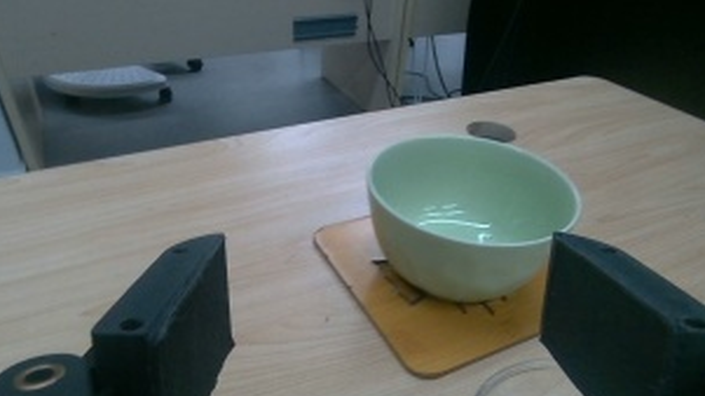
In camera coordinates, the wooden coaster at (439, 333) has a depth of 28.7 cm.
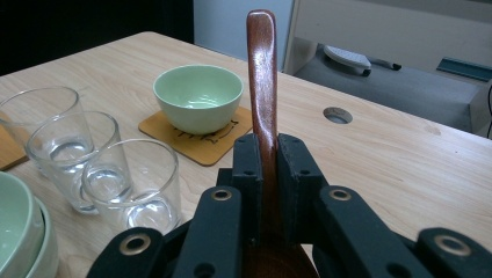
In camera coordinates, the dark wooden spoon has a depth of 8.5 cm.
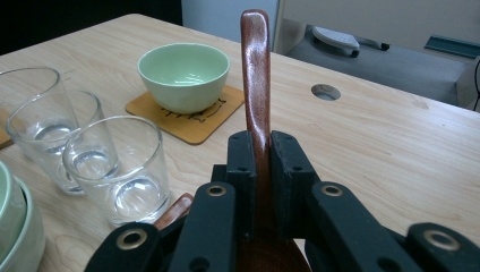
In camera coordinates, the pale green bowl at (182, 68) has a depth of 38.2 cm.
